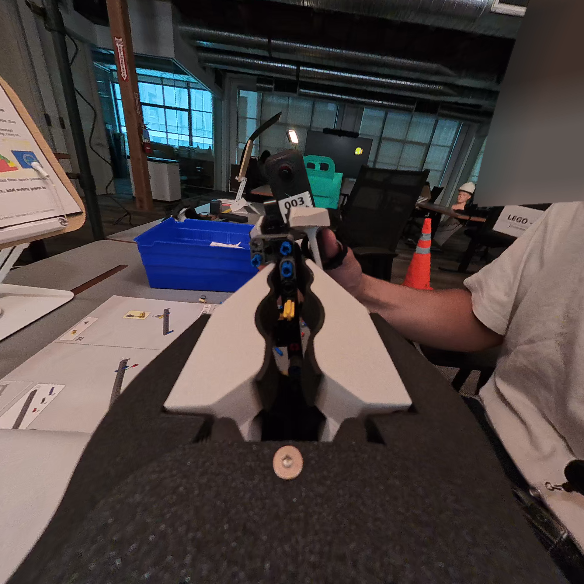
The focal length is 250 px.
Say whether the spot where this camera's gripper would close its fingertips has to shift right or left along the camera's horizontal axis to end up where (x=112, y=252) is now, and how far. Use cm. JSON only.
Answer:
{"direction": "left", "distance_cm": 46.8}

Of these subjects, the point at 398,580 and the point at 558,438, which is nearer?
the point at 398,580

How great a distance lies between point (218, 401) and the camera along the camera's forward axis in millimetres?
65

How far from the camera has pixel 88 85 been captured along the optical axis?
4322 millimetres

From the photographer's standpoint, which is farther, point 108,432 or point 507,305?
point 507,305

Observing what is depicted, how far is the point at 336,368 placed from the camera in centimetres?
7.4

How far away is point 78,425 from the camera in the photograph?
236 millimetres

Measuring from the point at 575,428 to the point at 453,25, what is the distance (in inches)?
167.84

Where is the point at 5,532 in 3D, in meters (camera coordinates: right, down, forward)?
(-0.190, 0.159, 0.162)

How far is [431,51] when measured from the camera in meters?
4.20

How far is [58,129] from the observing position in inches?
150.46

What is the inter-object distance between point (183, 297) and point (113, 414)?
17.64 inches

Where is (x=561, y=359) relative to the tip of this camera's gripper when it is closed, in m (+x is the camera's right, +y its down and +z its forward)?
(0.305, 0.091, 0.125)

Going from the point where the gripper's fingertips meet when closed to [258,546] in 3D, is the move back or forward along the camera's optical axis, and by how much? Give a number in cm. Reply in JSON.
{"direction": "back", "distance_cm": 11.3}

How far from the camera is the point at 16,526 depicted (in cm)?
16.5

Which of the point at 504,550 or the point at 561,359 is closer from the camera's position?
the point at 504,550

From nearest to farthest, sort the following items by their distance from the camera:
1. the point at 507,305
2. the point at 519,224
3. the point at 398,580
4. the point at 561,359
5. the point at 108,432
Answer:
the point at 398,580 < the point at 108,432 < the point at 561,359 < the point at 507,305 < the point at 519,224

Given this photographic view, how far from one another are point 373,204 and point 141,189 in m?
4.18

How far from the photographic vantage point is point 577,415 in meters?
0.26

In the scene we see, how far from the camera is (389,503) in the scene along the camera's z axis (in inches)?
1.74

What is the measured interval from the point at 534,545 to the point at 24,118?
629mm

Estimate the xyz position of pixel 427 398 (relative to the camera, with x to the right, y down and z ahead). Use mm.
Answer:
(37, 29, 66)

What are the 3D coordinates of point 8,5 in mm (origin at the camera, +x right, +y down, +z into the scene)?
(-3571, -3598, 3081)

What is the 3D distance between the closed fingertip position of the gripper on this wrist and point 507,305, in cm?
40.2

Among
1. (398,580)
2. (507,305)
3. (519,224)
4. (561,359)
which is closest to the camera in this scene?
(398,580)

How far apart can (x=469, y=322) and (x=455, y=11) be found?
3.95 metres

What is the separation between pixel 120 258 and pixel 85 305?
0.740ft
